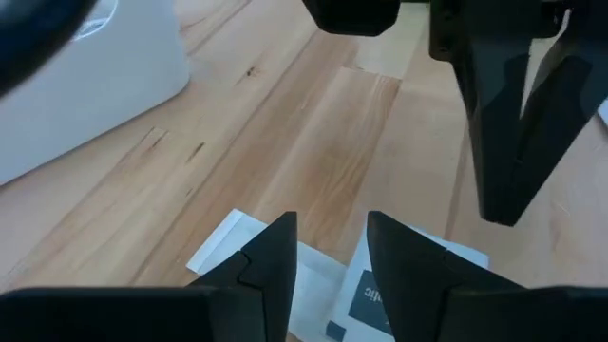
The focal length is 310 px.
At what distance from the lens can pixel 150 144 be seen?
0.183 m

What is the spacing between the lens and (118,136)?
188 mm

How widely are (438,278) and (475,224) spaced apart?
98mm

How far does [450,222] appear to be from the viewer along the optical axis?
0.145m

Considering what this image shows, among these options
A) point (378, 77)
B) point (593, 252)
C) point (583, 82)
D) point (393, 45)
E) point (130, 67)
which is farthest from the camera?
point (393, 45)

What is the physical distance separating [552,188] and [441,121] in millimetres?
66

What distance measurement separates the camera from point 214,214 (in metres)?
0.153

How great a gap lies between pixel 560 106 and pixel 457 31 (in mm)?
38

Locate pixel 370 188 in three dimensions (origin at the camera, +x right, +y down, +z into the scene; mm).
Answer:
(33, 8, 158)

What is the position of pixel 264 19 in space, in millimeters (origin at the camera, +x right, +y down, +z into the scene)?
(-36, -135, 268)

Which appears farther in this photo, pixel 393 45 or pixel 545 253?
pixel 393 45

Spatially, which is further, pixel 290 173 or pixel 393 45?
pixel 393 45

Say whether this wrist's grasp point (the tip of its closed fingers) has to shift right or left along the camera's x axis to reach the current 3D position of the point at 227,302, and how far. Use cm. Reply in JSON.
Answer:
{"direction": "left", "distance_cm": 2.0}

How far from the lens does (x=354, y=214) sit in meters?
0.150

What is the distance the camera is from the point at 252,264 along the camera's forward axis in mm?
67

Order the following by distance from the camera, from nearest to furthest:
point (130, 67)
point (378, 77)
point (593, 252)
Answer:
point (593, 252) → point (130, 67) → point (378, 77)

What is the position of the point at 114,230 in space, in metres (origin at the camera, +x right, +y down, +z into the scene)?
(-0.094, 0.028, 0.149)

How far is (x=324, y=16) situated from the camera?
0.457 feet

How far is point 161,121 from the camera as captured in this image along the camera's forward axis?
19.5 centimetres

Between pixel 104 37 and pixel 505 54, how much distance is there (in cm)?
18.1

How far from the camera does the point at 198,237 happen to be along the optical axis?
0.145 metres

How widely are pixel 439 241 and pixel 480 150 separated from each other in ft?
0.182

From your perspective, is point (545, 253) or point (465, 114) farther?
point (465, 114)

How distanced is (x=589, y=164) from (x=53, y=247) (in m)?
0.274

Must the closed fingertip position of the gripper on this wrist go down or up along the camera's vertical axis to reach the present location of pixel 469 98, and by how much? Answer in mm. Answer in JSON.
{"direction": "up", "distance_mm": 44}

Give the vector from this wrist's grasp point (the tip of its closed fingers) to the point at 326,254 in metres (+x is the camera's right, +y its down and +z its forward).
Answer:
(-0.001, 0.017, 0.028)

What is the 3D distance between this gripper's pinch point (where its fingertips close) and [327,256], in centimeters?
3.3
